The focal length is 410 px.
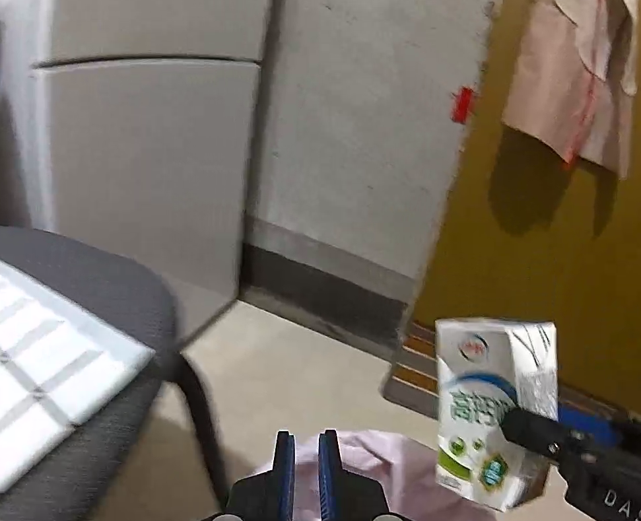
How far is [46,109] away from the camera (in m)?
0.38

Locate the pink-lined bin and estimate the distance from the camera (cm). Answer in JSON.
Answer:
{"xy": [385, 463], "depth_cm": 37.9}

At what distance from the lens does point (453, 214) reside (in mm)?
803

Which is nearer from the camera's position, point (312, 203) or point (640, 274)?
point (640, 274)

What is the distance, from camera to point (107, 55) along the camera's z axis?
1.407 ft

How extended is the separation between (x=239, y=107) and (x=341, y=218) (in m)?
0.34

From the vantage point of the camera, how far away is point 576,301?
75.4 centimetres

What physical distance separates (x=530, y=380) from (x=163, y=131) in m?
0.60

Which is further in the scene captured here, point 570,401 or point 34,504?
point 570,401

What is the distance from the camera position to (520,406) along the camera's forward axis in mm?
176

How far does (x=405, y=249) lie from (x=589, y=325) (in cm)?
45.7

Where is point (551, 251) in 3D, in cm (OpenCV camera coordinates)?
(47.1, -4.0, 74.3)

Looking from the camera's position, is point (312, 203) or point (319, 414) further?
point (312, 203)

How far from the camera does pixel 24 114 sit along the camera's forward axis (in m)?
0.40

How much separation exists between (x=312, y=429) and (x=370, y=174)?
0.54 metres

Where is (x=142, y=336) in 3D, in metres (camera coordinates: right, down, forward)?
(-0.090, 0.036, 0.190)

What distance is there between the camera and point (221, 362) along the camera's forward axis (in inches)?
32.86

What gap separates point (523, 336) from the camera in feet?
0.59
